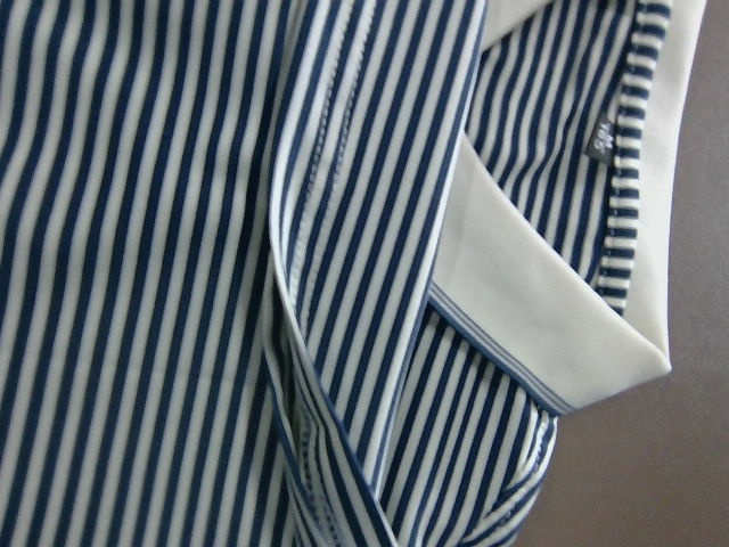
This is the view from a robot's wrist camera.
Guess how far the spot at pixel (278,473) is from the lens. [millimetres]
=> 152 millimetres or so.
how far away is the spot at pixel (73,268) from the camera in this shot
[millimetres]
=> Depth: 139 millimetres.
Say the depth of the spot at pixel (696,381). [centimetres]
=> That's 19.9 centimetres.
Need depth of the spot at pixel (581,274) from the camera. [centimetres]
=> Roughly 17.7 centimetres.
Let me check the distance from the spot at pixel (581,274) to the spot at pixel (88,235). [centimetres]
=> They're about 15.1 centimetres apart.
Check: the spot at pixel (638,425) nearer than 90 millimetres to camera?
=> no
